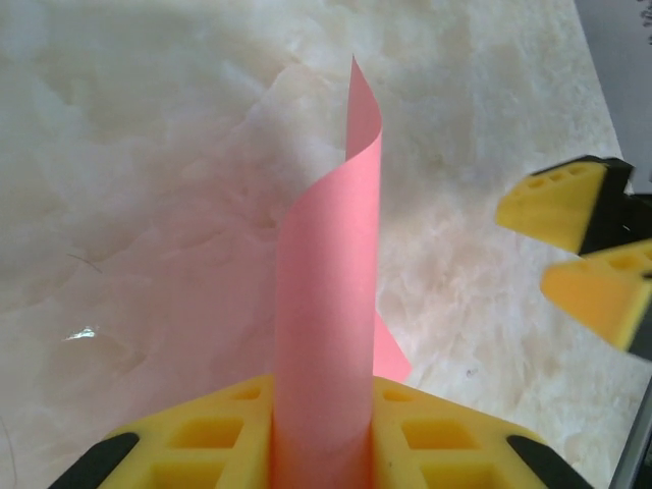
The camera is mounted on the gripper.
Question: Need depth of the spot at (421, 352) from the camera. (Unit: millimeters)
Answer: Around 257 millimeters.

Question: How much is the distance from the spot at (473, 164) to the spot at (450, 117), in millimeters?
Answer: ~41 millimeters

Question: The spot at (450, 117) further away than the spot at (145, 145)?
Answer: Yes

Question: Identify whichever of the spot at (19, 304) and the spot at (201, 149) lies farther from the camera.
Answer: The spot at (201, 149).

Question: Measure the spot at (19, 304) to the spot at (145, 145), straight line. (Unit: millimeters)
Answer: approx 78 millimeters

